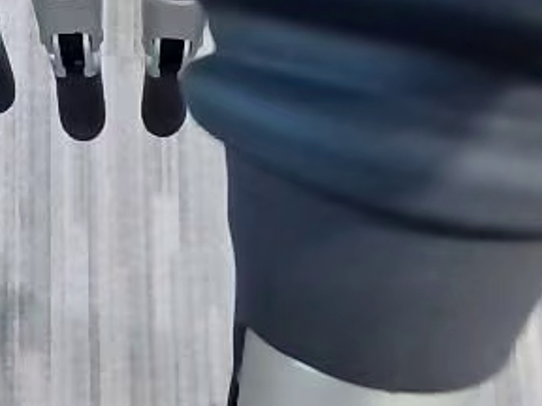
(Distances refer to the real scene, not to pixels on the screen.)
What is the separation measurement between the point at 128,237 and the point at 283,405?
1.574ft

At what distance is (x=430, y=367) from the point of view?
0.072 m

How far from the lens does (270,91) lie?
0.062 metres

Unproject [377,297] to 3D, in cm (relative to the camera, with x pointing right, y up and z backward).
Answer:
(1.2, -1.1, -6.7)

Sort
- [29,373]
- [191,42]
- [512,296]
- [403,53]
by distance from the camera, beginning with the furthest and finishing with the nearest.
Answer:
1. [29,373]
2. [191,42]
3. [512,296]
4. [403,53]

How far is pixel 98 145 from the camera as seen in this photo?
532 mm

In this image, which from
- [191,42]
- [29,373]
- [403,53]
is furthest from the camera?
[29,373]

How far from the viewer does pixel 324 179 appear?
62 millimetres

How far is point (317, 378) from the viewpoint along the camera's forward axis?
0.072 meters

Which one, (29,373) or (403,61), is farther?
(29,373)

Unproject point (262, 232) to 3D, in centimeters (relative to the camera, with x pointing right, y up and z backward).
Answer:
(-0.1, -0.4, -7.0)

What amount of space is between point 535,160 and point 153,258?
50.8 cm

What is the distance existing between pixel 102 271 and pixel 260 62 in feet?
1.595

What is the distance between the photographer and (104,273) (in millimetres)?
516

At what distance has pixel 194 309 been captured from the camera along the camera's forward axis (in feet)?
1.847

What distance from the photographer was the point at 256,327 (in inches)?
3.01

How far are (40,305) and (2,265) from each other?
4.8 cm

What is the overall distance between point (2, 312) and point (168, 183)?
0.200 metres

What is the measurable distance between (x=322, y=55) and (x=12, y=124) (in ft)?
1.626

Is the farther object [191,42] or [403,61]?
[191,42]

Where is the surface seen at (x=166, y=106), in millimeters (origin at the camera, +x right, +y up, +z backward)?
(-31, 28, -164)

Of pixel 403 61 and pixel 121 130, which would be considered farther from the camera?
pixel 121 130

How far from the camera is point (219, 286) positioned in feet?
1.911
